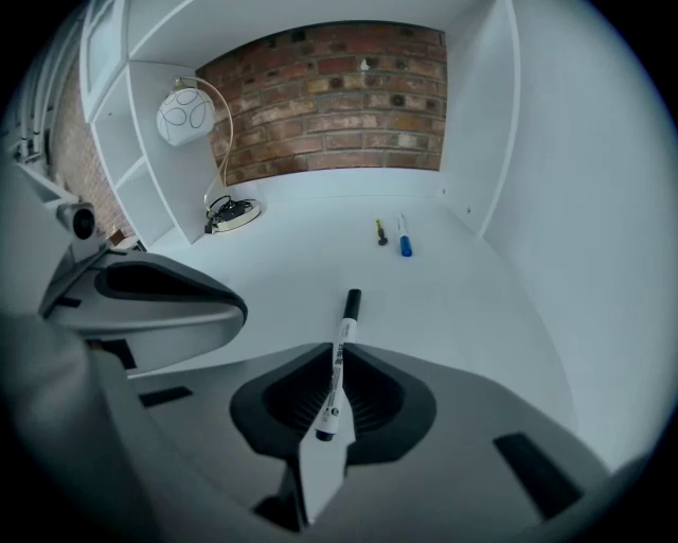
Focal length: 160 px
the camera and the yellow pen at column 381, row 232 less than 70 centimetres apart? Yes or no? Yes
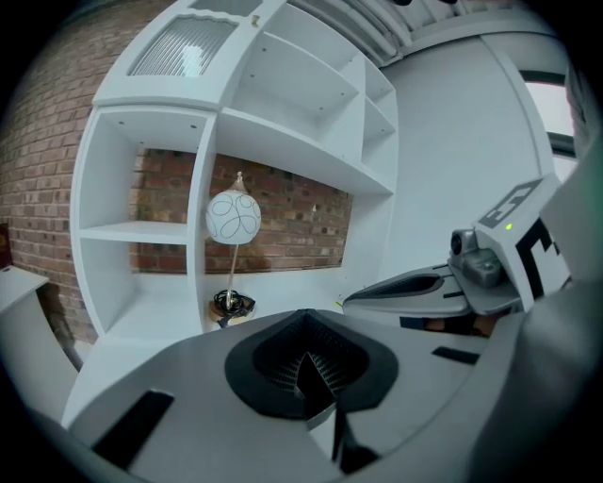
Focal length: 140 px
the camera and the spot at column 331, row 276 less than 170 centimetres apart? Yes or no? Yes
